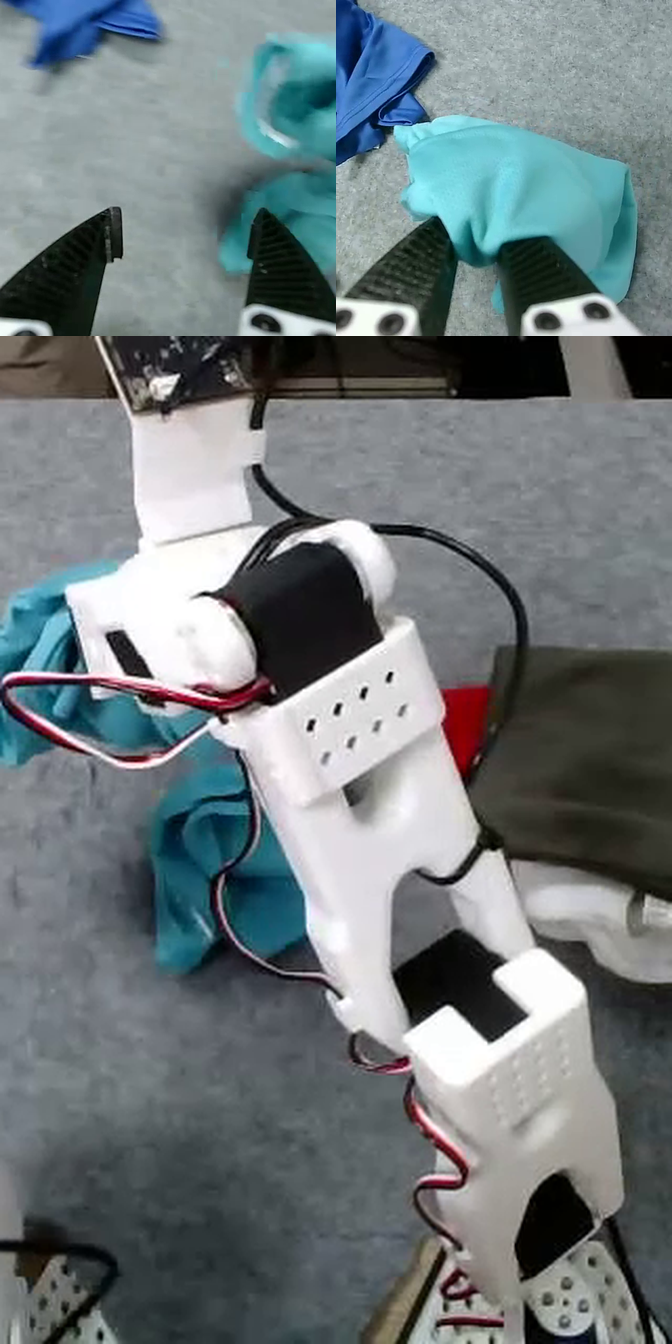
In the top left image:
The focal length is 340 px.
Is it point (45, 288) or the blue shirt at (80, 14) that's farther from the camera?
The blue shirt at (80, 14).
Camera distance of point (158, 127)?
11 inches.
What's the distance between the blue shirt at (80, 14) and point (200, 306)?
10 inches.
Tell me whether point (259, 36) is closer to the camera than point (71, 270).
No.
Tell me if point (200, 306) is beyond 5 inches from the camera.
Yes.
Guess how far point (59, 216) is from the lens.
10 inches.
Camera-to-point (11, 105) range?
10 inches.
